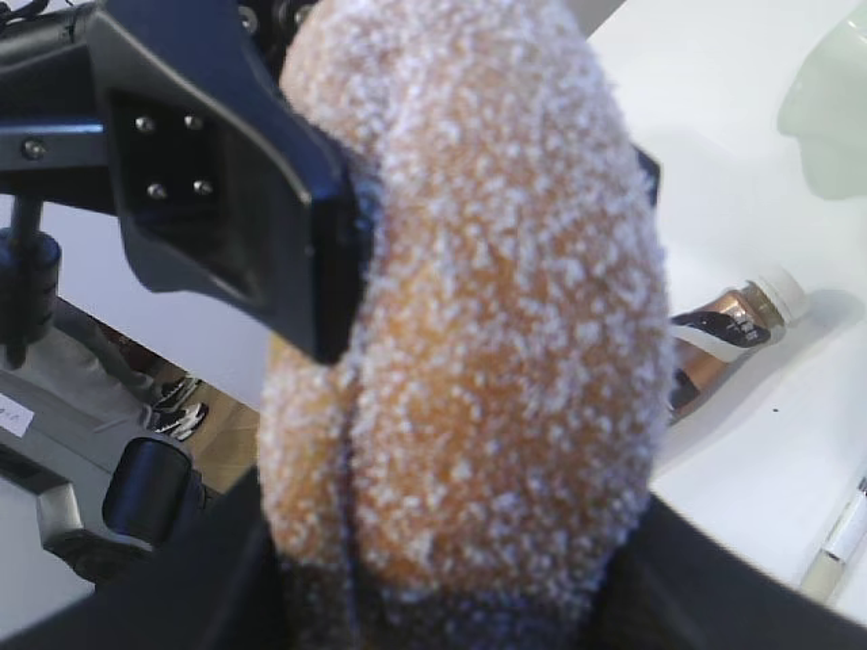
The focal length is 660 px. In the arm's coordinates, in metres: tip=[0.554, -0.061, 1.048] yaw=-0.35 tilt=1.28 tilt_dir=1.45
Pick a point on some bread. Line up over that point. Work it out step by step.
Bread: at (455, 474)
Going straight down, the gripper lands: below the image
Offset right in the image ≈ 0.031 m
Offset up in the image ≈ -0.035 m, ignoring height (the point only appears above the landing spot because of the viewpoint)
Image right, in the arm's axes = (cos(yaw), sin(yaw)) = (cos(-0.35), sin(-0.35)) = (0.939, -0.343)
Image up, in the arm's axes = (-sin(yaw), cos(yaw)) = (0.343, 0.939)
Move = offset right · image right + offset up · image up = 0.031 · (0.939, -0.343) + (-0.035) · (0.343, 0.939) = (0.017, -0.043) m
New position = tip + move = (0.554, -0.061) + (0.017, -0.043) = (0.571, -0.104) m
Distance to move = √(0.017² + (-0.043)²) = 0.046 m
Lined up before moving (within 0.02 m)? 0.046 ≥ 0.02, so no
